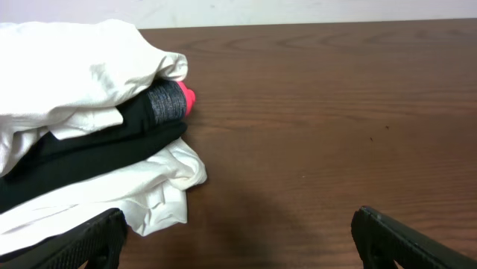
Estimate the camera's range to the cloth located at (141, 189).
20.9 centimetres
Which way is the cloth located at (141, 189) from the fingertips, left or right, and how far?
left by 8.5 centimetres
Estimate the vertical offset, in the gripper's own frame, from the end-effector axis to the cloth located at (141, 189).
down by 6.2 centimetres
